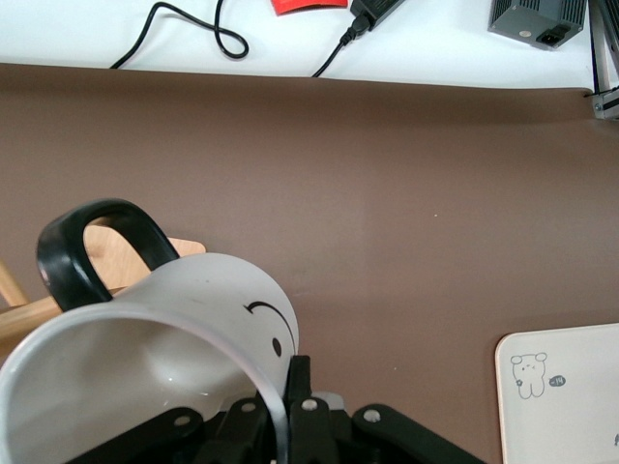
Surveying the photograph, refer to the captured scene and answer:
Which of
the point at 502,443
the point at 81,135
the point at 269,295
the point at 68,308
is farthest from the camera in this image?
the point at 502,443

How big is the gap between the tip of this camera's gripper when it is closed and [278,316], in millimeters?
27

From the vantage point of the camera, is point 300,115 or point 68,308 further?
point 300,115

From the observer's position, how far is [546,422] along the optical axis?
54.0cm

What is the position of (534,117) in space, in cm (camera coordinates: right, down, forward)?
(34.6, -18.6, 58.0)

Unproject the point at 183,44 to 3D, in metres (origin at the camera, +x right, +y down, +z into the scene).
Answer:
(-0.174, -0.258, 0.502)

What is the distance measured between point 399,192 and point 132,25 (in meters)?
0.425

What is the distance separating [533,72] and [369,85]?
277 mm

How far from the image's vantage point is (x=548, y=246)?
0.566 m

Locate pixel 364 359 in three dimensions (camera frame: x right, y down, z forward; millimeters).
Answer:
(69, 165, 501)

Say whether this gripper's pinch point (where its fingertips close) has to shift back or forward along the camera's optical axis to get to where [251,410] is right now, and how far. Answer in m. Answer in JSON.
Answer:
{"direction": "back", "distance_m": 0.049}

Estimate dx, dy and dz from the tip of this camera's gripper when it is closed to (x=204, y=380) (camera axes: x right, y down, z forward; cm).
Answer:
(-4.8, 1.6, 3.8)

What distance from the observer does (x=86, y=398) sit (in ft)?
0.510

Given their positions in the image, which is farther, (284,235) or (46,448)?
(284,235)

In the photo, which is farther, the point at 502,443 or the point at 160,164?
the point at 502,443

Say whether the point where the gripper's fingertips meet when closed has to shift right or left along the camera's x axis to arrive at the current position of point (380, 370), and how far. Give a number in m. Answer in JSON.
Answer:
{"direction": "right", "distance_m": 0.102}

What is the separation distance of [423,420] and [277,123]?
45.1 centimetres

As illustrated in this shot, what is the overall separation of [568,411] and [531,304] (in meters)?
0.165

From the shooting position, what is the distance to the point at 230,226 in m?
0.485

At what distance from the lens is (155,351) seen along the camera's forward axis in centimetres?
19.5

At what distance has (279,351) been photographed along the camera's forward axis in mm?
144

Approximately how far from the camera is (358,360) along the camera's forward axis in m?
0.500

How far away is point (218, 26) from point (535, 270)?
575mm

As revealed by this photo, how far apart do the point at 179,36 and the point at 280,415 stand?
53.0 cm

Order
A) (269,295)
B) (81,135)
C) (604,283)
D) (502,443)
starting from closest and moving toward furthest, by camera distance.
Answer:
(269,295), (81,135), (502,443), (604,283)

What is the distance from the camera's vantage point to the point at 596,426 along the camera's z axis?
0.554m

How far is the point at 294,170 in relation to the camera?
50.7 centimetres
